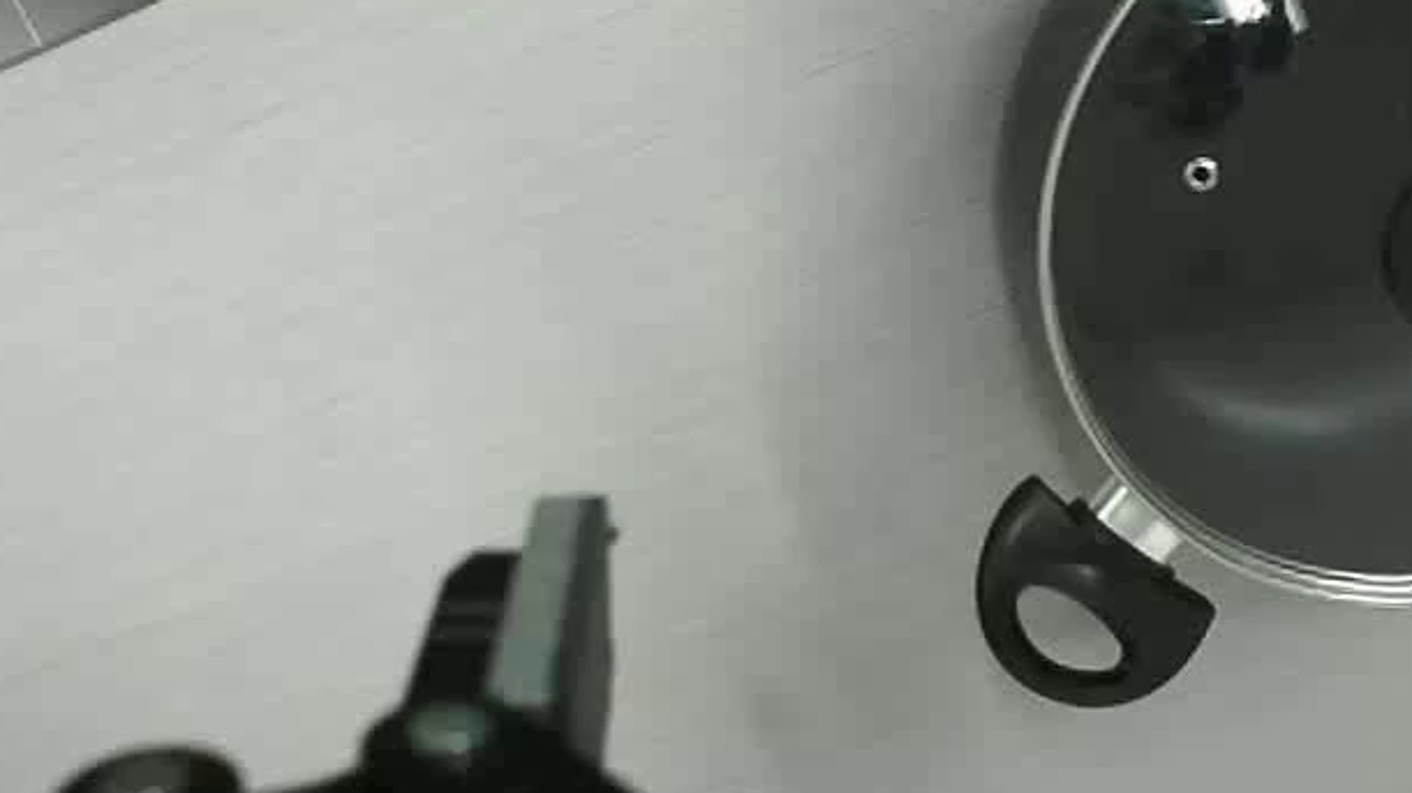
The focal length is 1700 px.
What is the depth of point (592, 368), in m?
0.652
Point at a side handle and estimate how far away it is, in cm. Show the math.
Location: (1048, 549)
Edge pixels: (985, 543), (1168, 680)
Size in pixels = sqrt((1168 - 985)^2 + (680 - 543)^2) = 229 px
Real size ≈ 8.1 cm
Depth = focal length * real size / size in pixels = 1700 * 8.1 / 229 = 60.1 cm
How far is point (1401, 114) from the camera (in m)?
0.510
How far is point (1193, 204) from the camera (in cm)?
52.4
